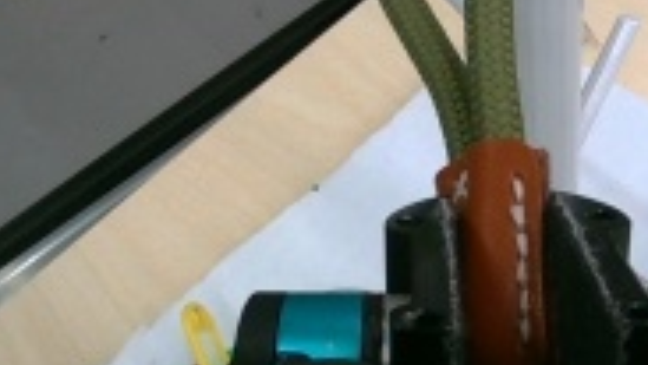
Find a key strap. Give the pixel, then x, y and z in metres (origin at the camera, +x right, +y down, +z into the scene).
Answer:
(497, 274), at (0.022, 0.011, 0.093)

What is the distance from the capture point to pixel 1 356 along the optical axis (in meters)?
0.384

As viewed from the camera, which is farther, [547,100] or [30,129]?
[30,129]

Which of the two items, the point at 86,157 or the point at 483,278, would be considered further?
the point at 86,157

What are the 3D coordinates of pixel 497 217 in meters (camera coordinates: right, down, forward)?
(0.022, 0.004, 0.095)

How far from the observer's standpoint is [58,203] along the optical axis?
1328 millimetres

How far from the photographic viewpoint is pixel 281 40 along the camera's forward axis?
4.634 ft

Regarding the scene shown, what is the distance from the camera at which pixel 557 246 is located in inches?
3.59

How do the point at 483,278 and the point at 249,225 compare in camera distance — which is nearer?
the point at 483,278

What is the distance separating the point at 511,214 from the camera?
95 millimetres

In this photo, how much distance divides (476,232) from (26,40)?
162.0 cm

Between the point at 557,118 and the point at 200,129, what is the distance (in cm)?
115.1

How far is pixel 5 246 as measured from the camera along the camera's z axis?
1306mm

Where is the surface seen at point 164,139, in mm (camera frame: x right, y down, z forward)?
(-265, -70, 1360)

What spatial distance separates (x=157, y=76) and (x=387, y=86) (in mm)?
1084

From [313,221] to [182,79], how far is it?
1.108 m

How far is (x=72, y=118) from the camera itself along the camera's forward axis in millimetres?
1432

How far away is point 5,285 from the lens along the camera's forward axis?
50.10 inches
